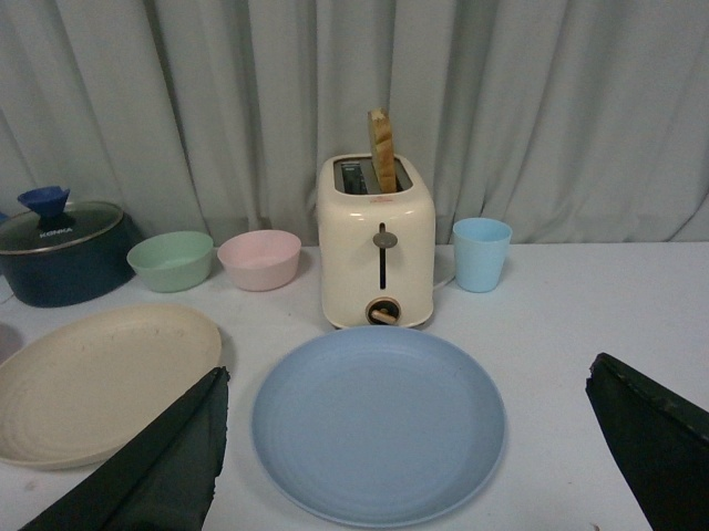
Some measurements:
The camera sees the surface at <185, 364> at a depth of 48.2 cm.
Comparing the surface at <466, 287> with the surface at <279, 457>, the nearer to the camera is the surface at <279, 457>.
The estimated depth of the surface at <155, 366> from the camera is 48.2 cm.
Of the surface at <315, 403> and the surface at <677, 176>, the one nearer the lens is the surface at <315, 403>.
